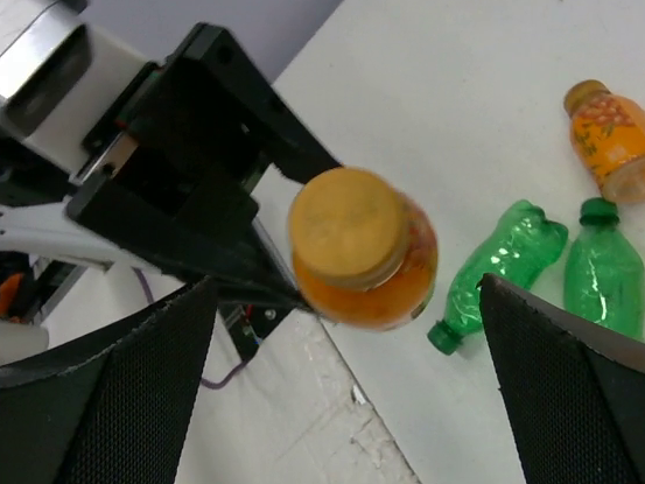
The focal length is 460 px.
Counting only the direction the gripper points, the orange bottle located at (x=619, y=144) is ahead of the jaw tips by 197 millimeters.
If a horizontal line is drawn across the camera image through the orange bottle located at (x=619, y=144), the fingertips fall below it.
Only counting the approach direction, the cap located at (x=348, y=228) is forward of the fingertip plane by 10 millimeters.
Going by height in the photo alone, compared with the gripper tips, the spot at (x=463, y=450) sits lower.
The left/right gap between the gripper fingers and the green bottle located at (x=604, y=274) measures 204 millimeters right.
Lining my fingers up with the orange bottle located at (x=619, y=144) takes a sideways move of 214 millimeters right.
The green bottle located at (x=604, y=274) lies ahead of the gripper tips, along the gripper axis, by 119 millimeters.
